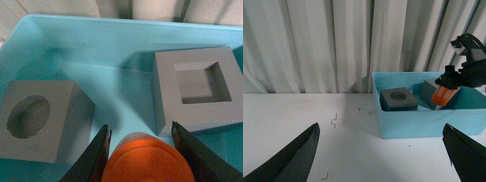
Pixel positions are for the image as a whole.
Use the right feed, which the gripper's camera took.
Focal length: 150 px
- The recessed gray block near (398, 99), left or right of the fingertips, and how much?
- 9.7 centimeters right.
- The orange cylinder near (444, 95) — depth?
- 37.5 centimeters.
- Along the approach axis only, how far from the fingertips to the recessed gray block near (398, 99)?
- 31.4 centimeters.
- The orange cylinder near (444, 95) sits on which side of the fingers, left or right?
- Right.
